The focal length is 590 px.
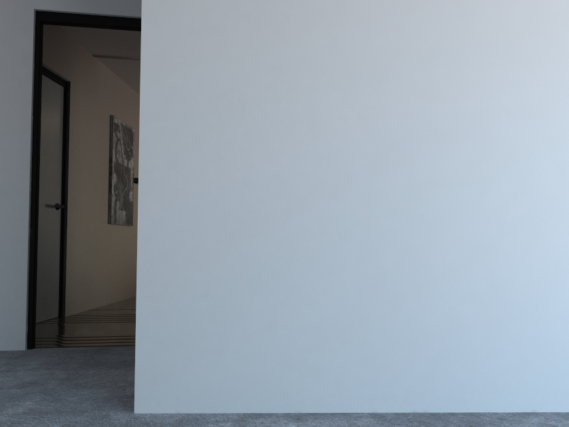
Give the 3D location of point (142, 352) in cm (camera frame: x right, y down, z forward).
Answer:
(-54, 53, 228)

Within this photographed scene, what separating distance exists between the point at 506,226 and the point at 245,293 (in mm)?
1058

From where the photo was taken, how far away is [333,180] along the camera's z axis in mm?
2287

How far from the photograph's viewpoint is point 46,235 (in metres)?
5.06

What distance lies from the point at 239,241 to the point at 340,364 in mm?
615

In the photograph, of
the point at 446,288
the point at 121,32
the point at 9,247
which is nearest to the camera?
the point at 446,288

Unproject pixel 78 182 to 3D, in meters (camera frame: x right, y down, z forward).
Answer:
(-1.90, -0.29, 5.59)

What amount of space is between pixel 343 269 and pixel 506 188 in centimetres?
72

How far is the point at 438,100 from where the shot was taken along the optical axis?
7.50 feet

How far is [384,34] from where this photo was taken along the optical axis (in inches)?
90.9

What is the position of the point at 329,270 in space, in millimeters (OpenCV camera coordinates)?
(177, 220, 2270)

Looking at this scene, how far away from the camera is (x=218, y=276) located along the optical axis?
2287 millimetres

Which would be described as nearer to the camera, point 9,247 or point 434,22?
point 434,22

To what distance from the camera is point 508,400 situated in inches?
87.0

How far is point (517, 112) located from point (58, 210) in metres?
4.20

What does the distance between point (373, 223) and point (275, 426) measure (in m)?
0.83

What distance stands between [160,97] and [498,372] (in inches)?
66.8

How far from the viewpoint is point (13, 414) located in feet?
7.52

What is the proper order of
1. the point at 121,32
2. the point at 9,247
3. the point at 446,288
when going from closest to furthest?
the point at 446,288 → the point at 9,247 → the point at 121,32

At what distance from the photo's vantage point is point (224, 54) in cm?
233

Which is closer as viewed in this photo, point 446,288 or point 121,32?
point 446,288

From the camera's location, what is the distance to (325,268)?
89.4 inches
